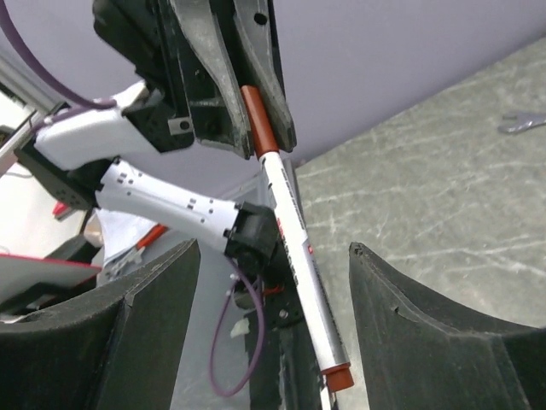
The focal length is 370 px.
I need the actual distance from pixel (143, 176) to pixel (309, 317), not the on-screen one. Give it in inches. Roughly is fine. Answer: 18 inches.
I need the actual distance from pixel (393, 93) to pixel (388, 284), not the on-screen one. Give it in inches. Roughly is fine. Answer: 28 inches.
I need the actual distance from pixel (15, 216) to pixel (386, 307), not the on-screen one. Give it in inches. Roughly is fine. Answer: 118 inches.
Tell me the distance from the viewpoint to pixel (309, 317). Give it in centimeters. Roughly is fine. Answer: 14 centimeters.
